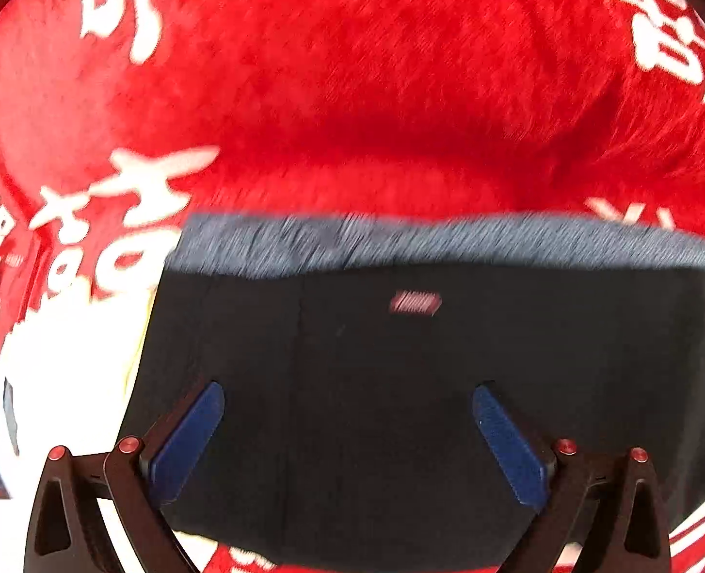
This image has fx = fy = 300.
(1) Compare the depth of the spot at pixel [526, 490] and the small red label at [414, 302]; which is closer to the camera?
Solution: spot at pixel [526, 490]
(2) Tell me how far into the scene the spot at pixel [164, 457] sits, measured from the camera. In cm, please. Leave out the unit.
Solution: 6.3
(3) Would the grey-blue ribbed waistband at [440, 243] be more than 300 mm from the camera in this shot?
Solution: No
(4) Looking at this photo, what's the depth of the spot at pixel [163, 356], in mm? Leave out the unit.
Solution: 156
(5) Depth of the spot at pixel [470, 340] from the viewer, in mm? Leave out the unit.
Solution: 146
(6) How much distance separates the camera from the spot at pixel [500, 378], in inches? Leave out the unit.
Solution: 5.3
